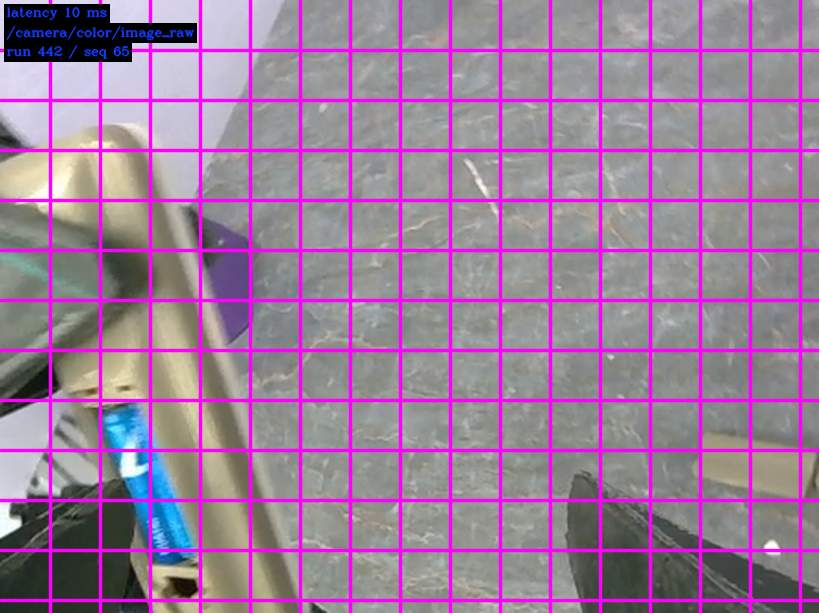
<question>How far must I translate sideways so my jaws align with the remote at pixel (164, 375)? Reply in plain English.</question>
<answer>For the remote at pixel (164, 375): 4.0 centimetres left.</answer>
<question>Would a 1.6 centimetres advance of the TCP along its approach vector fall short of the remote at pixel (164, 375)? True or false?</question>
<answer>true</answer>
